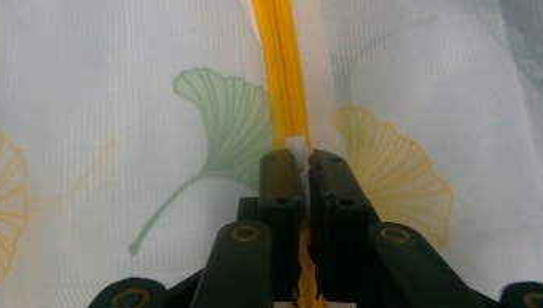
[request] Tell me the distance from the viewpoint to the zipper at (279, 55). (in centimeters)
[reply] 10.7
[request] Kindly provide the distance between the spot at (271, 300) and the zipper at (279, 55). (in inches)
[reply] 2.9
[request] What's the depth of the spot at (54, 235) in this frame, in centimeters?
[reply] 11.0
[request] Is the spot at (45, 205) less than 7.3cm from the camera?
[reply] No
